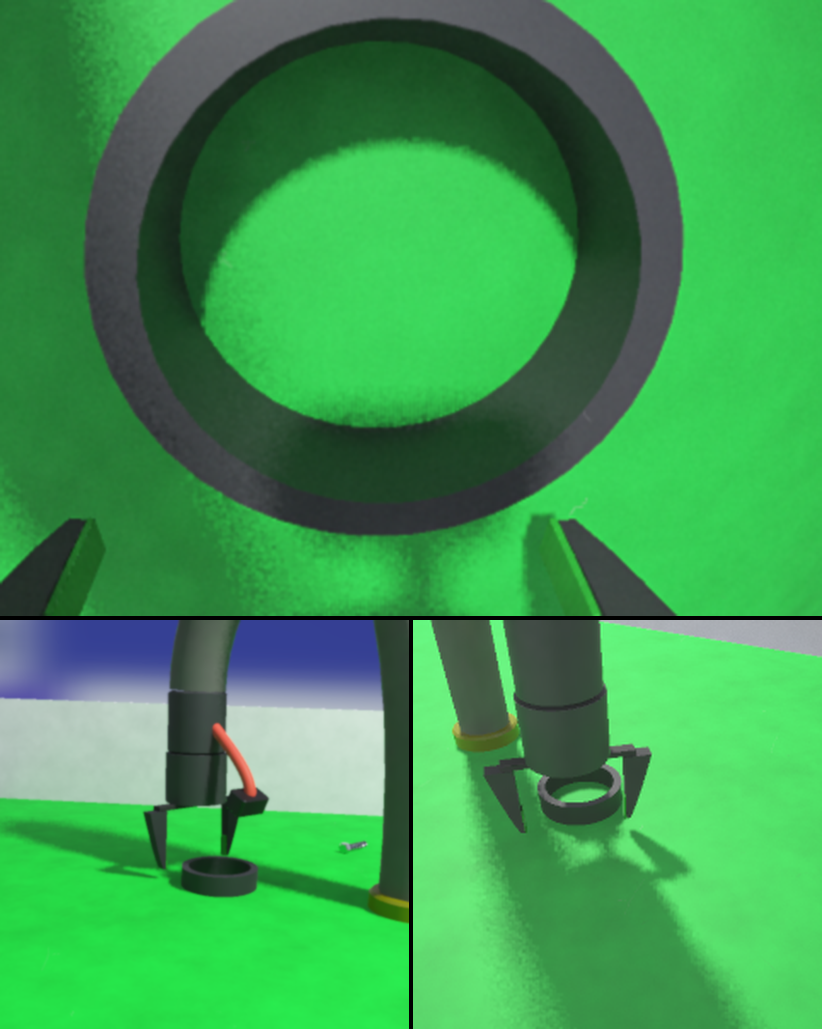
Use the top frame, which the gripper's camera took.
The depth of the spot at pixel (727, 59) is 0.091 m.
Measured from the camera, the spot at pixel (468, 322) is 0.104 m away.
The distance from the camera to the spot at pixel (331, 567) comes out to 0.125 m.
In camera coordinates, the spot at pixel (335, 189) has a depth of 0.091 m.
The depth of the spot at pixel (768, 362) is 0.121 m.
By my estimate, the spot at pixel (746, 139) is 0.098 m from the camera.
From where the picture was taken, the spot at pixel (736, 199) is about 0.103 m away.
